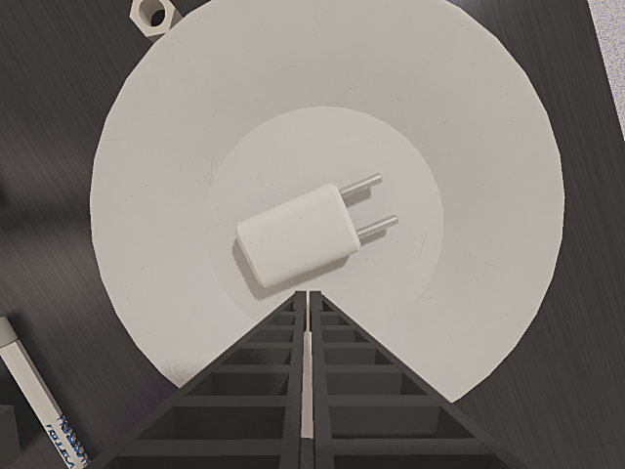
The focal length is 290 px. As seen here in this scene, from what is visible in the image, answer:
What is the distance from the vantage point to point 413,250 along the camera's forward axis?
0.134 metres

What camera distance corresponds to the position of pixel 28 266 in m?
0.143

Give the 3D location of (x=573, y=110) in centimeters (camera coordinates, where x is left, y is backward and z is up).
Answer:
(-11.4, -12.5, 5.4)

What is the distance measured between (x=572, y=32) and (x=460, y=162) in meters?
0.070

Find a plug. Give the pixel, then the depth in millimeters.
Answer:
(305, 233), 117 millimeters

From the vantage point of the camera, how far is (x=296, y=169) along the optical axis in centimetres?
12.8

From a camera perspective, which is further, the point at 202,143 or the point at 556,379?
the point at 556,379

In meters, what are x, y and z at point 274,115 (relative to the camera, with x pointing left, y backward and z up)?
(0.016, -0.124, 0.051)

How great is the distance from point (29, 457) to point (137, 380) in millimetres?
85

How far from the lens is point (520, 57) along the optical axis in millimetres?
122

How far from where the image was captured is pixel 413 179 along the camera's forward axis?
12.8cm

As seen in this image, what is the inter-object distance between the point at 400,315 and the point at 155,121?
0.138 metres

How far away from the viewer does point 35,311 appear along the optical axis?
14.7 cm

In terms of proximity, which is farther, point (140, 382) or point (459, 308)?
point (140, 382)

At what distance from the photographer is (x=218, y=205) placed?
5.18 inches

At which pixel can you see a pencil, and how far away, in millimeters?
(40, 398), 150 millimeters

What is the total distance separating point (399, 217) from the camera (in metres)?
0.131

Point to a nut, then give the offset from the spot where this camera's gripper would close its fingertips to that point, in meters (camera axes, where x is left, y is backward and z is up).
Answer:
(146,13), offset (0.066, 0.007, 0.119)

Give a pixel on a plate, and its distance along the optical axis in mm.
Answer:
(303,127), 125 mm

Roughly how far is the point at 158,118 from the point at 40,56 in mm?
65

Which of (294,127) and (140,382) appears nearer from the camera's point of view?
(294,127)
